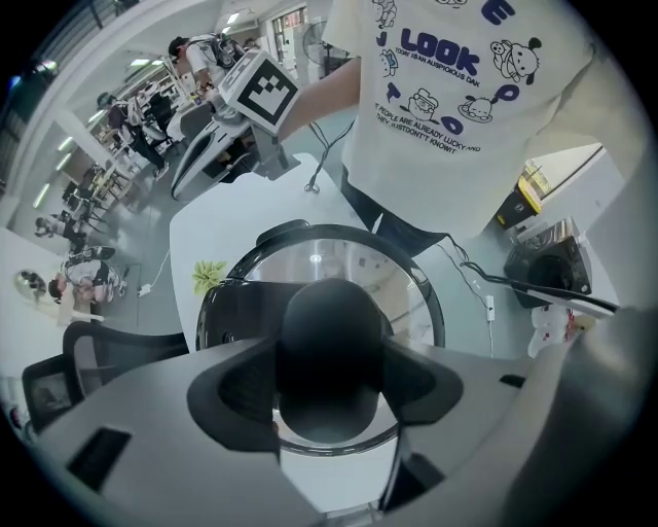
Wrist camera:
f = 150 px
depth separation point (x=429, y=164) to point (x=419, y=196)	49 millimeters.
camera depth of point (x=326, y=357)	91 millimeters.
range delta point (x=204, y=197) minus point (x=403, y=202)	160 millimeters.
3D dist point (x=431, y=185) to point (x=419, y=196)	29 millimeters.
less depth (point (x=431, y=185) vs point (x=344, y=206))	Point (x=431, y=185).
